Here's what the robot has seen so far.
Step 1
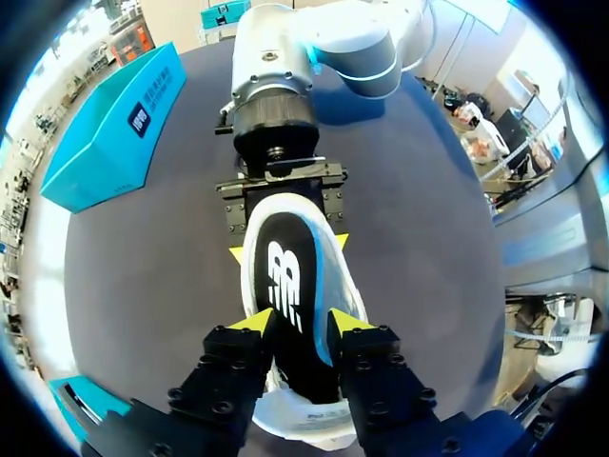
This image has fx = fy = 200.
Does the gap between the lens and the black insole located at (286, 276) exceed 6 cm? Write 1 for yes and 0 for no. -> 1
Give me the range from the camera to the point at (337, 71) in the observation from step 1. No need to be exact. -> 22 cm
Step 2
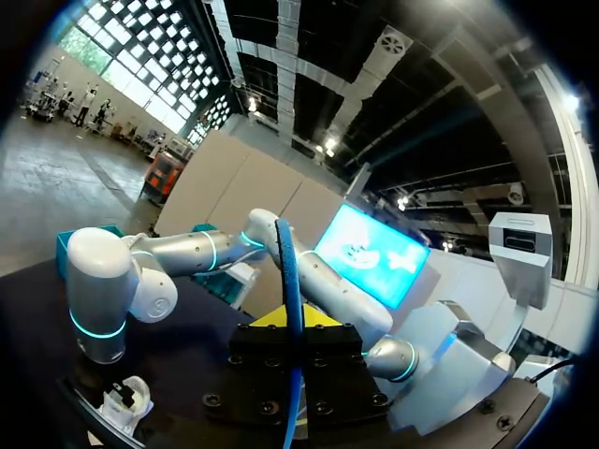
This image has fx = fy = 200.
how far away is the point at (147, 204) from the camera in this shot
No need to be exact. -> 326 cm
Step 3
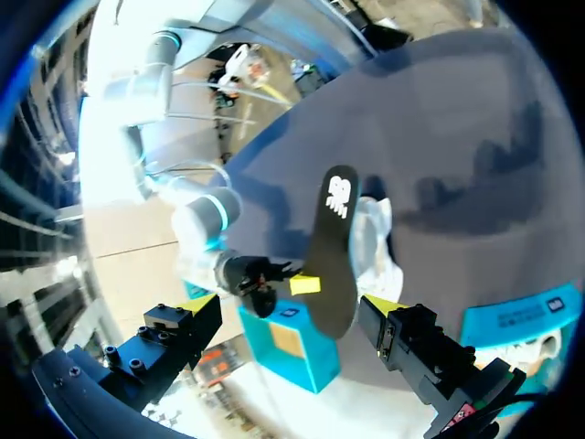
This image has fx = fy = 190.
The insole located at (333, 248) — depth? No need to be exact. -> 26 cm
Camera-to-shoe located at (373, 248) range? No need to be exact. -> 32 cm
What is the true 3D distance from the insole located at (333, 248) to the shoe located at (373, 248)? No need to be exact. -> 12 cm
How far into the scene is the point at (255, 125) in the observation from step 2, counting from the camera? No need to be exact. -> 719 cm
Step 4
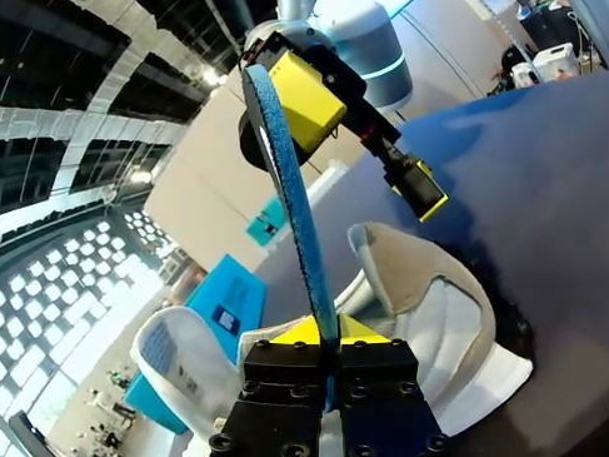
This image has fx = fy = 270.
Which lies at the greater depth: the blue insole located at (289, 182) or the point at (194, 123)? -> the point at (194, 123)
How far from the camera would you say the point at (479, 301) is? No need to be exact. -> 10 cm
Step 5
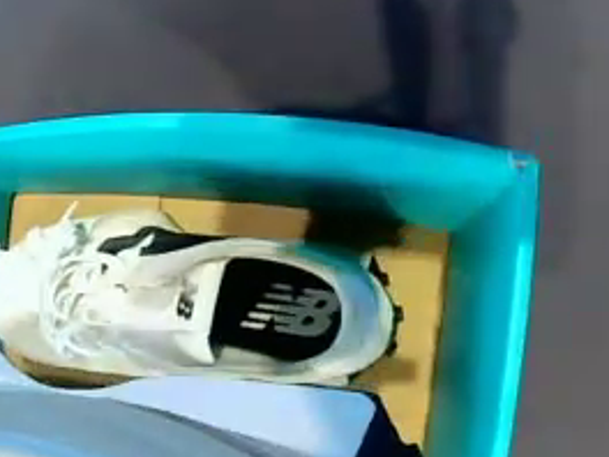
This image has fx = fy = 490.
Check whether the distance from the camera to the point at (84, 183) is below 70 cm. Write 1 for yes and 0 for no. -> 1
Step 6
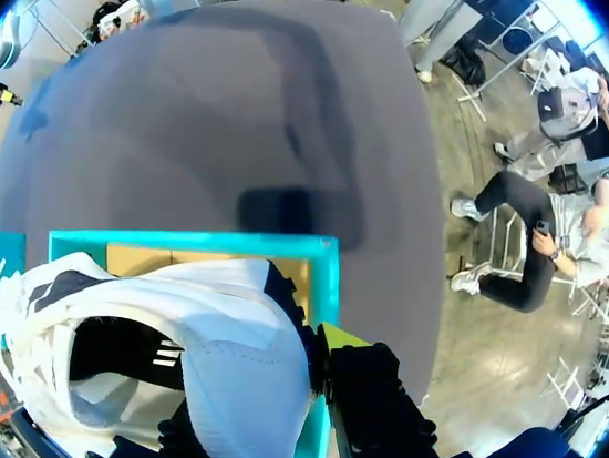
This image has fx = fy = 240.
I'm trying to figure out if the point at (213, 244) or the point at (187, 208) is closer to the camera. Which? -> the point at (213, 244)
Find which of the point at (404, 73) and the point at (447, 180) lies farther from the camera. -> the point at (447, 180)
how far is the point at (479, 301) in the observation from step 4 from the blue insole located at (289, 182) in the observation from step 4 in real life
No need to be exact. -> 10 cm
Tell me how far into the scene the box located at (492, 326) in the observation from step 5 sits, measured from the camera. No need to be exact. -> 22 cm
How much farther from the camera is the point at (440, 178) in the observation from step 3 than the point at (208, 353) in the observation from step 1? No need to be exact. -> 23 cm
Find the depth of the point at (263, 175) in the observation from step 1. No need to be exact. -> 19 cm
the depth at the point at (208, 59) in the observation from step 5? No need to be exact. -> 37 cm
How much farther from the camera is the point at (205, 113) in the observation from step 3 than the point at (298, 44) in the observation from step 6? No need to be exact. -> 174 cm
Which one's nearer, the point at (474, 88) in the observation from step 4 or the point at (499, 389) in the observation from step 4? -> the point at (499, 389) in the observation from step 4
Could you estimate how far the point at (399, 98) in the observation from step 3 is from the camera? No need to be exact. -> 32 cm
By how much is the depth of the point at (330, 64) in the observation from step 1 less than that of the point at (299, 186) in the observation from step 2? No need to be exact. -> 202 cm
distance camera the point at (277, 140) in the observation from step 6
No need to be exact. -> 35 cm
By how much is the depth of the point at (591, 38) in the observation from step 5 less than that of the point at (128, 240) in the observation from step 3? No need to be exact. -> 113 cm
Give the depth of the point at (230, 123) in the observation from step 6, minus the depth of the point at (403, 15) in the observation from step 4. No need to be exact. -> -127 cm
